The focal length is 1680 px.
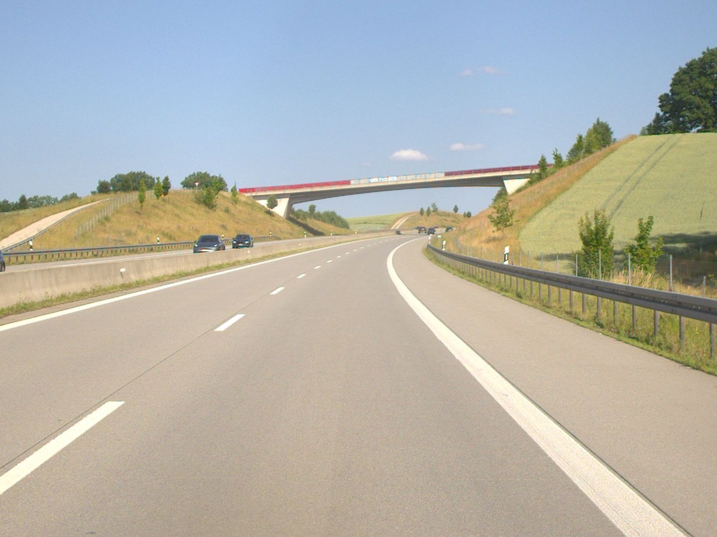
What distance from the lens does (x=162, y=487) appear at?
1023cm

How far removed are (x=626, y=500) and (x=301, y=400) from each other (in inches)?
244

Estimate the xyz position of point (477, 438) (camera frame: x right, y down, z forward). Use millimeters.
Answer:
(913, 1304, 12932)

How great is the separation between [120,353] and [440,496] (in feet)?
39.9

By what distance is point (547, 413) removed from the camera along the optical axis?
1476 cm

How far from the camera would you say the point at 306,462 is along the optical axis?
11.4 meters

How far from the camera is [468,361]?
68.8ft

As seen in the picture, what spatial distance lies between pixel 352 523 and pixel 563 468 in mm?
2607

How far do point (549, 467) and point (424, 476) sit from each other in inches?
38.3

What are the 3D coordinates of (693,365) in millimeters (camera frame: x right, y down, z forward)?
(4112, 1176, 20589)

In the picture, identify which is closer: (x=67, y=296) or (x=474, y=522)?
(x=474, y=522)

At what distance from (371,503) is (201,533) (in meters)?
1.33

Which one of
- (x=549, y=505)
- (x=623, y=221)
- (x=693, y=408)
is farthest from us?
(x=623, y=221)

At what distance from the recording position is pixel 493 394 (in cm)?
1659

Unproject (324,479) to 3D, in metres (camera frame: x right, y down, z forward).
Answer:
(-0.22, 1.34, 10.70)

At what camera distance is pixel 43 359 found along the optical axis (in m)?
20.6

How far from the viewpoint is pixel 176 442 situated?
1246 cm

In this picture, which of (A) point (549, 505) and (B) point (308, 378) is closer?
(A) point (549, 505)

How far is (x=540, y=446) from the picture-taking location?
1251 centimetres

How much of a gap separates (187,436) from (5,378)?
18.4 ft

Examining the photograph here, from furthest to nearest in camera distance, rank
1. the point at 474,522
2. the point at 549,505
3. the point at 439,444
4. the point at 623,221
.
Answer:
the point at 623,221
the point at 439,444
the point at 549,505
the point at 474,522

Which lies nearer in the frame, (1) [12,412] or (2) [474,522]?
(2) [474,522]

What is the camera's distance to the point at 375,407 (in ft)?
50.0
